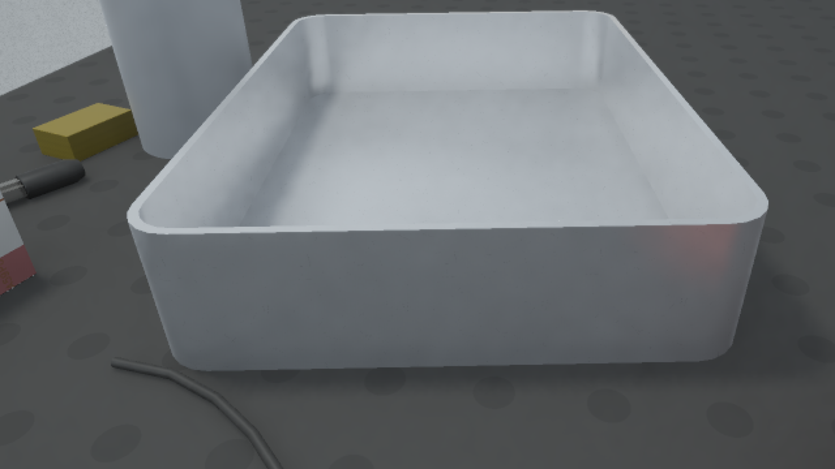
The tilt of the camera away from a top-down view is 57°.
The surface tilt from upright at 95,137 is 0°.
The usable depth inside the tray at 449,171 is 60 millimetres.
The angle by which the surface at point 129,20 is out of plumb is 0°.
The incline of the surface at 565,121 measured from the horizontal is 0°.
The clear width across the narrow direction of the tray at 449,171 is 225 millimetres.
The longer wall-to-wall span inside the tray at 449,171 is 292 millimetres.
